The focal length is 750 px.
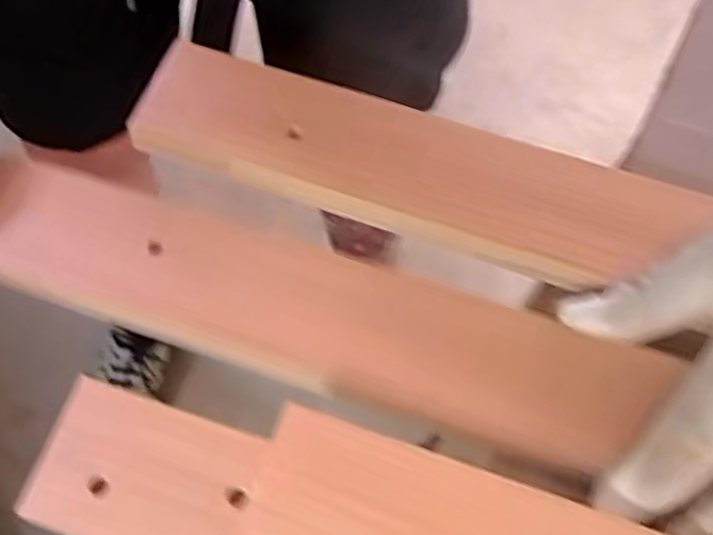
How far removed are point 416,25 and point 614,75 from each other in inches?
43.31

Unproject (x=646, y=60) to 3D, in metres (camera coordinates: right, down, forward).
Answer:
(0.558, -0.407, 1.608)

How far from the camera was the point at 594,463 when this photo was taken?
311mm

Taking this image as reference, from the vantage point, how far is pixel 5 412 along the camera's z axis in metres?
1.038

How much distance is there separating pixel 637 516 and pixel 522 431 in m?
0.059

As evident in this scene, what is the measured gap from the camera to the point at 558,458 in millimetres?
319

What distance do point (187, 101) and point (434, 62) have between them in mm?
349

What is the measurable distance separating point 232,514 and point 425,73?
1.555 feet

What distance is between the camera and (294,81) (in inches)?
14.46

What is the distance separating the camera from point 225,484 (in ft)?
0.915

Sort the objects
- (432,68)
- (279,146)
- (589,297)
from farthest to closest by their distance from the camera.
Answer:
(432,68), (279,146), (589,297)

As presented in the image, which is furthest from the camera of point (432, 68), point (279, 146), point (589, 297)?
point (432, 68)

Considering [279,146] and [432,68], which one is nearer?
[279,146]

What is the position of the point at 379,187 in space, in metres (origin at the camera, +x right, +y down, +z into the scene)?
(0.009, -0.038, 0.366)

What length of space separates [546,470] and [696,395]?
6.6cm

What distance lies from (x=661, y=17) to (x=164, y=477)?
163.3 centimetres

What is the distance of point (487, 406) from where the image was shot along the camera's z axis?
341mm

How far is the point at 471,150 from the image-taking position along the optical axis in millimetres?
367

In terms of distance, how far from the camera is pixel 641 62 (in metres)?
1.605

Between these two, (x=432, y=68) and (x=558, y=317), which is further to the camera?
(x=432, y=68)

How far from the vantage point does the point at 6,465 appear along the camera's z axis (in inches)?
39.60

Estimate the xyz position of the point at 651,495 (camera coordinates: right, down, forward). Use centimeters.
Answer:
(10.3, 8.2, 28.2)
